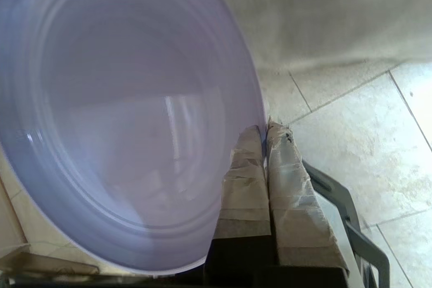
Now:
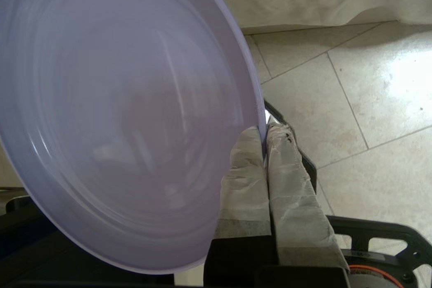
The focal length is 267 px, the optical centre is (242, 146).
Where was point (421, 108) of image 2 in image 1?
out of view
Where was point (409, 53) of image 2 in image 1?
out of view
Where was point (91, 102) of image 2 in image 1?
out of view
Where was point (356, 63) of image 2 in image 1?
out of view
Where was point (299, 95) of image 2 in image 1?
[350, 131]
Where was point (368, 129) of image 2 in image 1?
out of view
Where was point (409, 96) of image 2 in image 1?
out of view
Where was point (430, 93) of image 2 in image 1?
out of view
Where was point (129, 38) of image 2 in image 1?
out of view
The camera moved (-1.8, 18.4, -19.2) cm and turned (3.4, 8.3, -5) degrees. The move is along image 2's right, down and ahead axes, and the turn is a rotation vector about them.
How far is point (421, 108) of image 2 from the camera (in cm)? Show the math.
Match in image 1: out of view, so can't triangulate
Depth ≈ 76.3 cm
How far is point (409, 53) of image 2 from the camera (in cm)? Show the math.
Match in image 1: out of view, so can't triangulate
Depth ≈ 74.0 cm
